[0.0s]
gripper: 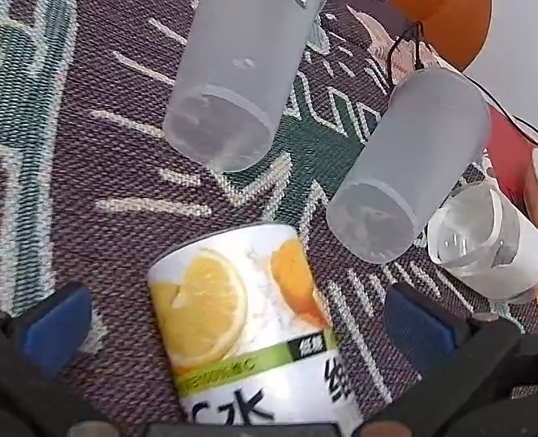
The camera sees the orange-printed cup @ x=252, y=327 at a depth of 157 mm.
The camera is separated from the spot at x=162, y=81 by 267 mm.
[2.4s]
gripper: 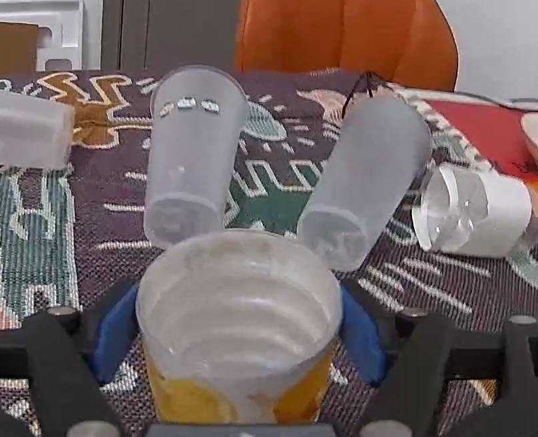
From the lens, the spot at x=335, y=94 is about 612 mm away.
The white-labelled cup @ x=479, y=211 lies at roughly 354 mm from the camera.
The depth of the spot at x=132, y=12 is 1606 mm.
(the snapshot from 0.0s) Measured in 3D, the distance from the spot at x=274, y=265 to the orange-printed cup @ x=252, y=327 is 23 mm.
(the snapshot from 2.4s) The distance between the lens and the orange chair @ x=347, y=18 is 898 mm.
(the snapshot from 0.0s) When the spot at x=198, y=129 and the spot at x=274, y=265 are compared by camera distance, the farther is the spot at x=198, y=129.
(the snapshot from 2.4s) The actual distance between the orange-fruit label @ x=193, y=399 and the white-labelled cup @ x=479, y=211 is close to 299 mm.
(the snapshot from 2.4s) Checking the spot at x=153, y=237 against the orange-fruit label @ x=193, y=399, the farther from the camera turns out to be the spot at x=153, y=237.
